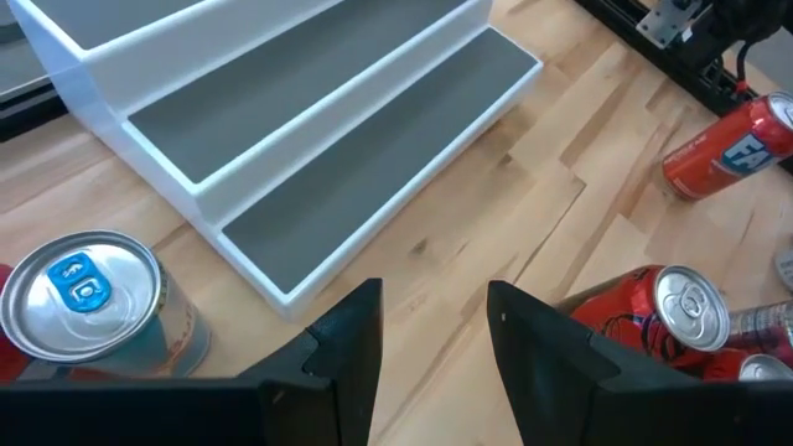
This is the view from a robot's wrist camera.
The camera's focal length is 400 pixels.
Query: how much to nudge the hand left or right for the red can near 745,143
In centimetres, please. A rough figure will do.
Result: right: 33 cm
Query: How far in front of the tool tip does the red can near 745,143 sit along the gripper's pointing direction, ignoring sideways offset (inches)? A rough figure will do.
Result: 12 in
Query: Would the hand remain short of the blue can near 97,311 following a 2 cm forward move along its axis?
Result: yes
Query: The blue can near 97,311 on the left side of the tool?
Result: yes
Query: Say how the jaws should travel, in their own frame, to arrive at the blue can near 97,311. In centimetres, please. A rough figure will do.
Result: left: 13 cm; down: 3 cm; forward: 3 cm
